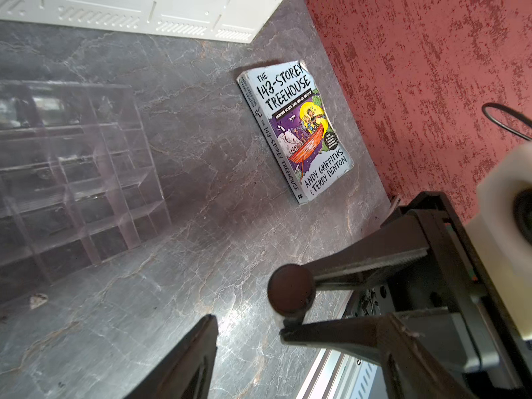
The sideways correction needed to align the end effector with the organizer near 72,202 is 17.2 centimeters to the left.
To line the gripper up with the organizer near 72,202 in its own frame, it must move 0.8 centimeters up.
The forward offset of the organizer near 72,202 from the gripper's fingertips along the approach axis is 8.9 centimeters.
